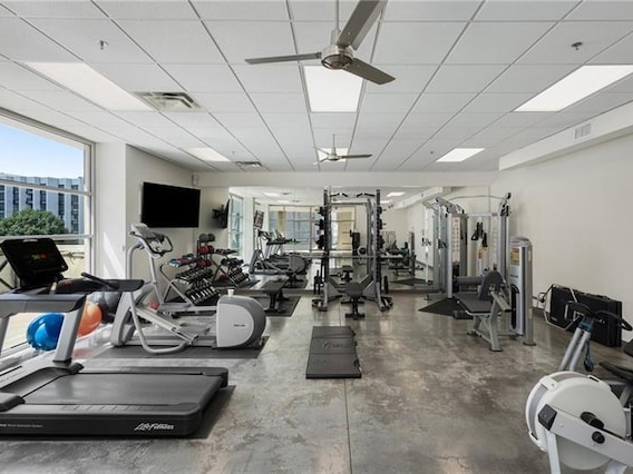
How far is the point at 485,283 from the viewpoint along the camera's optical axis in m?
4.25

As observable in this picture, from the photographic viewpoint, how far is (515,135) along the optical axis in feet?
15.3

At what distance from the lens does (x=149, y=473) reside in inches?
82.3

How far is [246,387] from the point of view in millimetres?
3156

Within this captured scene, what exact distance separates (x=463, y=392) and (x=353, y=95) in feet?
10.1

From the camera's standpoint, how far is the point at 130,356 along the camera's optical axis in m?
3.96

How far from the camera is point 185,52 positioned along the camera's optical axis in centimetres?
262

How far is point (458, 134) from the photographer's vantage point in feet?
15.1

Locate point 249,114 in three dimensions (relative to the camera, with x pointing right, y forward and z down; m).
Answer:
(-0.79, 3.96, -1.45)

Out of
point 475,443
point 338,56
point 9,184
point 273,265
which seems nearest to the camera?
point 338,56

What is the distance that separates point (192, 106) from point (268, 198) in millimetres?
9871

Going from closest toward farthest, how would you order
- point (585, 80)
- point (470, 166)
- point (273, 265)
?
point (585, 80) → point (470, 166) → point (273, 265)

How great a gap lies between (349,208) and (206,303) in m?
9.80

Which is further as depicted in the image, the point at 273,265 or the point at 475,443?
the point at 273,265

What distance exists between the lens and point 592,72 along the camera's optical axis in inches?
113

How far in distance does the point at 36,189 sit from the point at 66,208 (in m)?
0.56

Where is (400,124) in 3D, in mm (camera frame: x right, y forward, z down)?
(1088, 4230, -1453)

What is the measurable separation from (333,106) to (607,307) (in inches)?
161

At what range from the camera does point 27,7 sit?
2142mm

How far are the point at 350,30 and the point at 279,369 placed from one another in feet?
10.3

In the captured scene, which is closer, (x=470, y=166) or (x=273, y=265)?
(x=470, y=166)

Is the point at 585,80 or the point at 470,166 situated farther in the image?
the point at 470,166

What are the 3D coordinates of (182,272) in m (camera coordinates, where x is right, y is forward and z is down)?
(-2.70, 6.87, 0.71)
